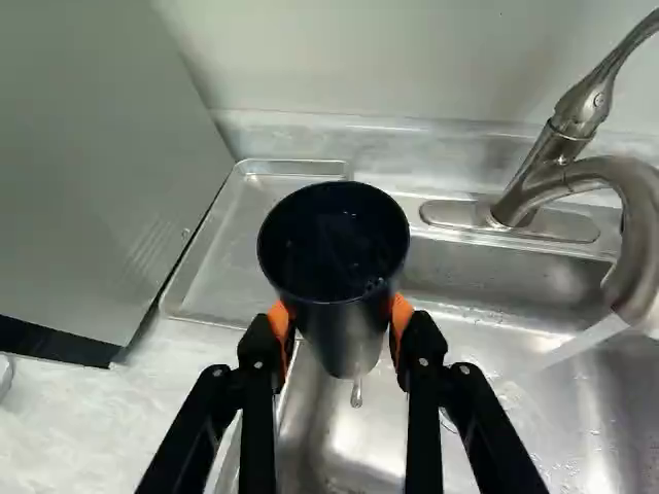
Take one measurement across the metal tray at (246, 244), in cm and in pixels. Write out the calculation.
True size ≈ 32.9 cm
Edge pixels: (199, 323), (299, 159)
Apparent size = √((299 - 199)² + (323 - 159)²) = 192 px
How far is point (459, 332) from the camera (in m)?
0.506
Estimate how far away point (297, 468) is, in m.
0.366
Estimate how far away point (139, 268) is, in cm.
31.3
